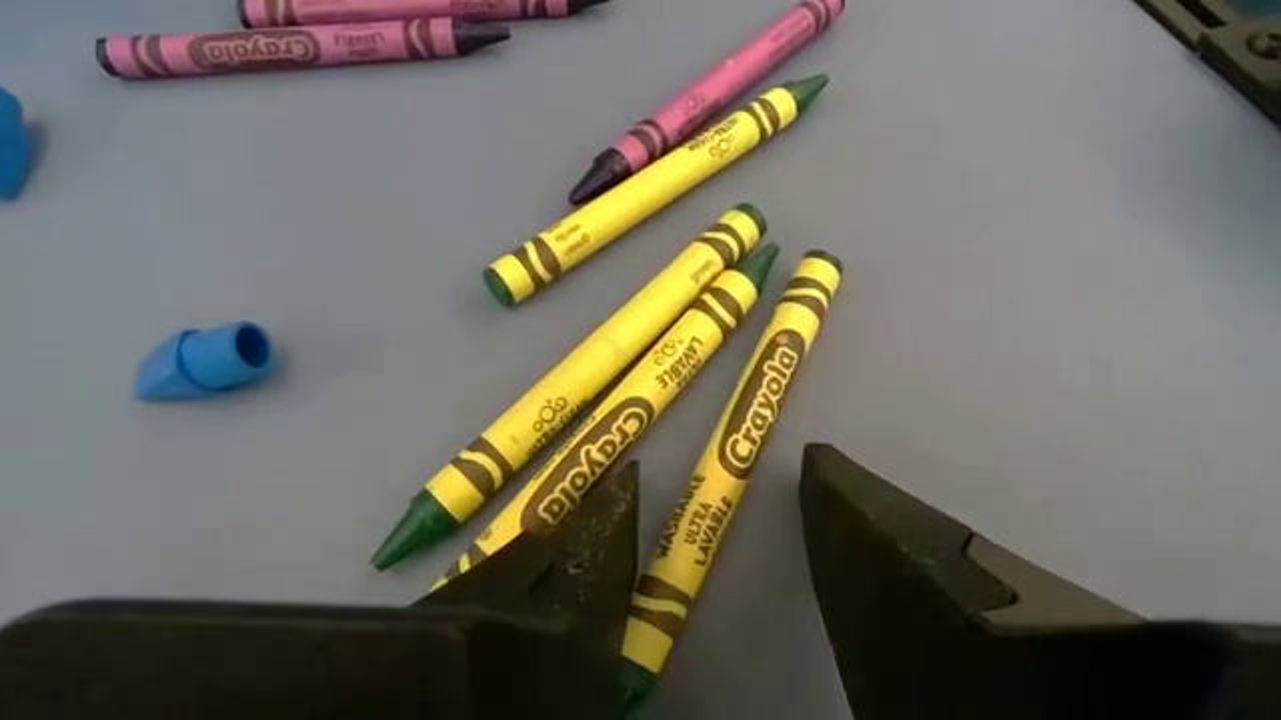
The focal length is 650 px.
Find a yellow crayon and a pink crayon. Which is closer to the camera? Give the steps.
Yellow crayon: pixel (567, 243), depth ≈ 12.0 cm
Pink crayon: pixel (247, 51), depth ≈ 14.4 cm
Comparison: 12.0 < 14.4
Closer: yellow crayon
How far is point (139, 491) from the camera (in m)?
0.105
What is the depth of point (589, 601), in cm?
6.3
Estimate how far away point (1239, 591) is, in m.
0.102
